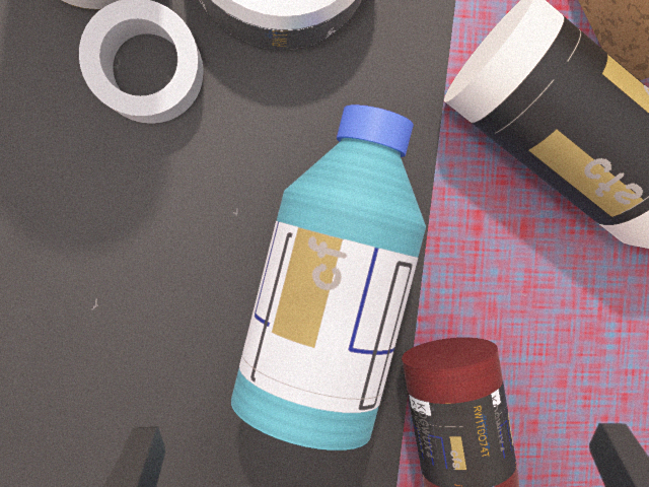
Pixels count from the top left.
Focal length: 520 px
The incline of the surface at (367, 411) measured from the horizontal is 46 degrees.
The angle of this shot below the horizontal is 83 degrees.
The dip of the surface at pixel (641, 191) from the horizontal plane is 37 degrees.
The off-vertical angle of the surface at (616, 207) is 28 degrees.
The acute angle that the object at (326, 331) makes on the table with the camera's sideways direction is 75 degrees.
